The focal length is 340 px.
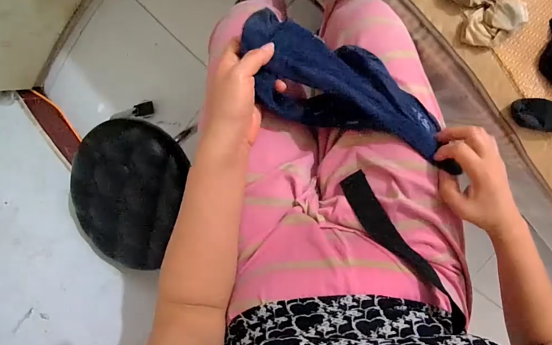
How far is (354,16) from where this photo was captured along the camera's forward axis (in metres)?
0.40

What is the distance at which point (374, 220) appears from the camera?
0.38m

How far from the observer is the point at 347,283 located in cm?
31.6

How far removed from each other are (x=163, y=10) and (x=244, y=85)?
0.77 metres

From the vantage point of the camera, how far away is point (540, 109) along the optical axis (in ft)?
1.30

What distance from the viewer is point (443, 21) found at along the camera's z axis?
0.39m

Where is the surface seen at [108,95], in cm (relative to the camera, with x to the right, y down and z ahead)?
(-52.6, -21.4, 93.1)

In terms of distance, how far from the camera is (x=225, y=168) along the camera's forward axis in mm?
338

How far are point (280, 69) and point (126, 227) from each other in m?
0.49

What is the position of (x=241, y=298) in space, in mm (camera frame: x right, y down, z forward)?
(-43, 138, 357)

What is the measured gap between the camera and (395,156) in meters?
0.37

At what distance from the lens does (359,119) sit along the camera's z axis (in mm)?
380

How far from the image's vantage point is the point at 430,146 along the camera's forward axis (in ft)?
1.22

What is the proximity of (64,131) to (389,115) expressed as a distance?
37.63 inches

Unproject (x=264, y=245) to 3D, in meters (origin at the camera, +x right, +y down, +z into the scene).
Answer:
(-0.015, 0.084, 0.391)
